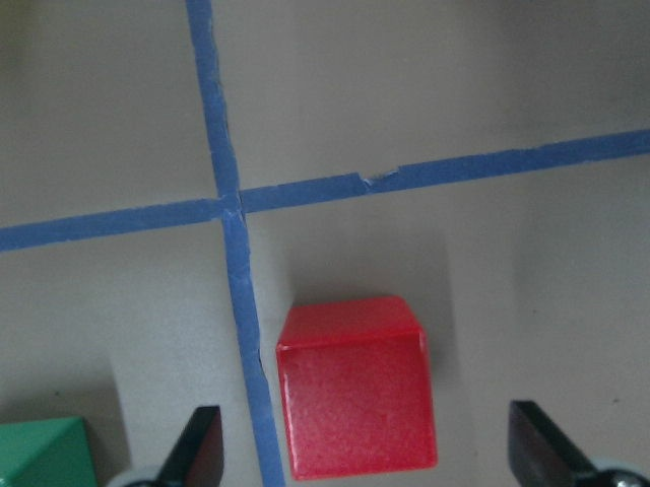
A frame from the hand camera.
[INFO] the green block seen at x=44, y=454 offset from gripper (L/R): left: 12 cm
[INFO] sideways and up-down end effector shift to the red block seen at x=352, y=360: left: 0 cm; up: 2 cm
